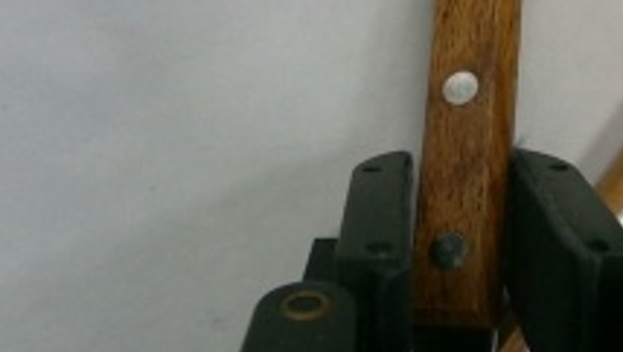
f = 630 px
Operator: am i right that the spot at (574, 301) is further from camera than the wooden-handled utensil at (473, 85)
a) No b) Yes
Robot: a
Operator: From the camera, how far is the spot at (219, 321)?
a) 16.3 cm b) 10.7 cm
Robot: b
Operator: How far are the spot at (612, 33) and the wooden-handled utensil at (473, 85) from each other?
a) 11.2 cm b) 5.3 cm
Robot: b
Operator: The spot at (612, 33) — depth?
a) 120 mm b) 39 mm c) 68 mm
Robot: a
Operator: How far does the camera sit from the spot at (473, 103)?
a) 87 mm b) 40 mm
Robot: a
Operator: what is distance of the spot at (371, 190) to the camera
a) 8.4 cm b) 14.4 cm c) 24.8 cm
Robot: a
